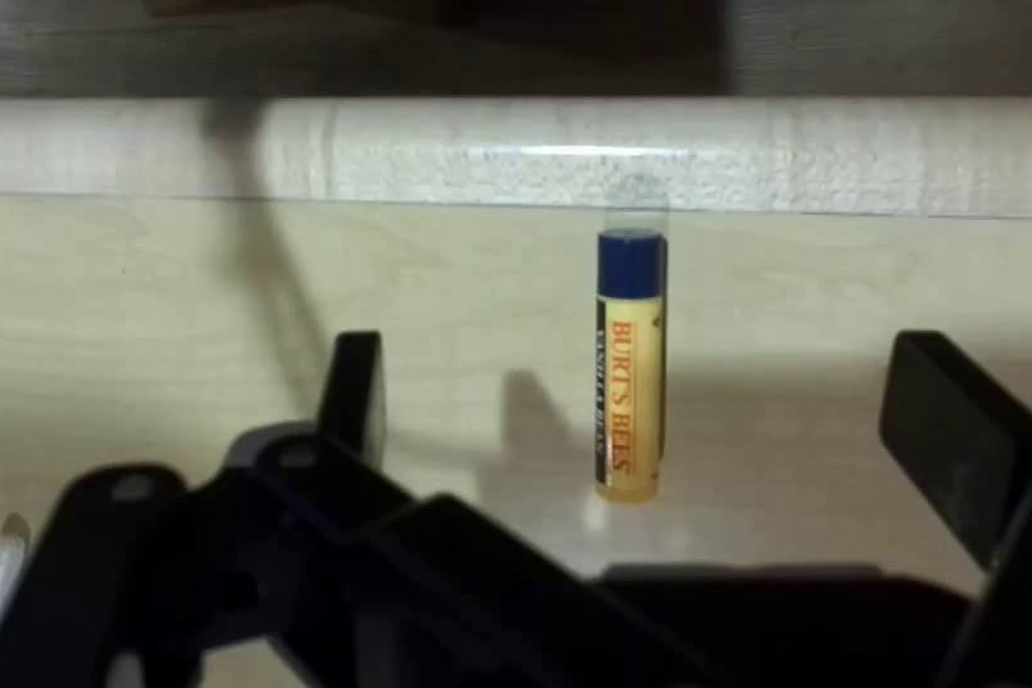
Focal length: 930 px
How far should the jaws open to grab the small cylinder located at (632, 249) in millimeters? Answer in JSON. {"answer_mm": 17}
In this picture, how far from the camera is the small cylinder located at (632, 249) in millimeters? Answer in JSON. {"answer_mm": 229}
